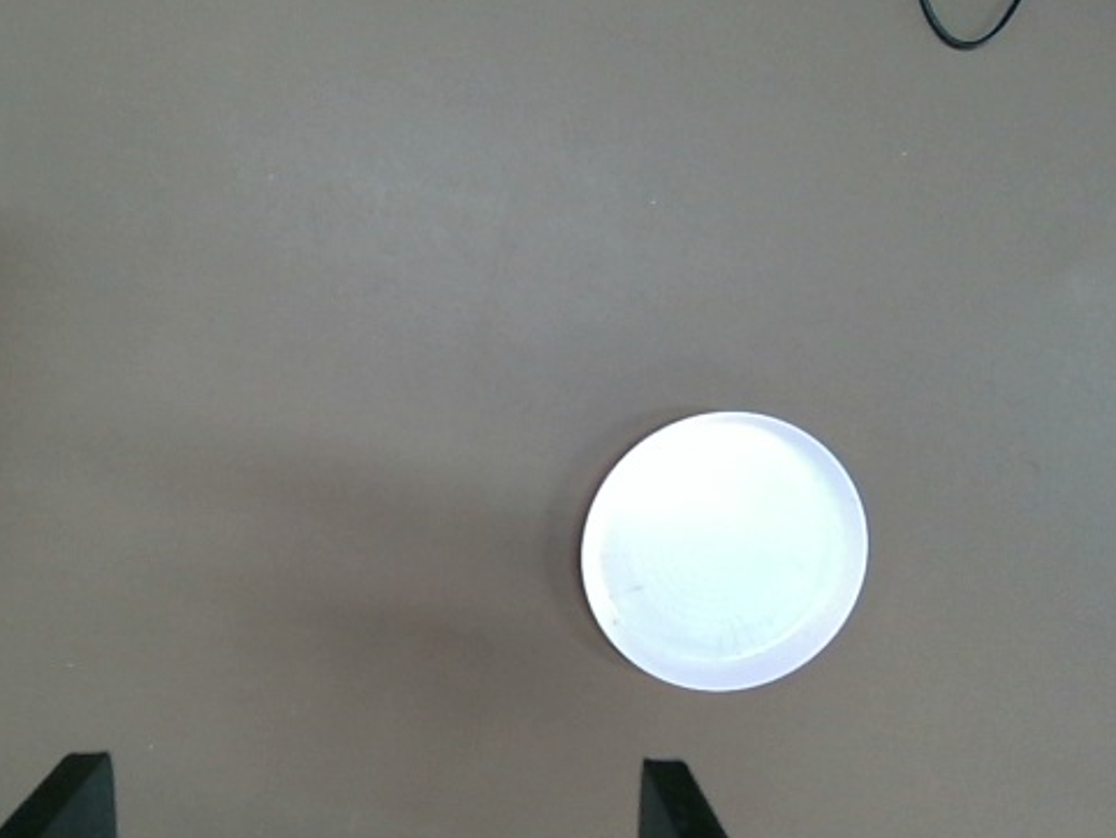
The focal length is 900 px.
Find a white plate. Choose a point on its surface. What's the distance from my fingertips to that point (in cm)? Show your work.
Where the fingertips would meet: pixel (386, 781), depth ≈ 16.4 cm
White plate: pixel (725, 531), depth ≈ 59.0 cm
Ahead = object depth - fingertip depth = 59.0 - 16.4 = 42.6 cm
Right of the fingertips ≈ 19.5 cm
Down from the fingertips ≈ -0.9 cm
Straight-line distance = √(ahead² + right² + down²) = √(42.6² + 19.5² + (-0.9)²) = 46.9 cm
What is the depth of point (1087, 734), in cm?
61.5
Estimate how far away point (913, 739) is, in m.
0.61
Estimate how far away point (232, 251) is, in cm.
57.0
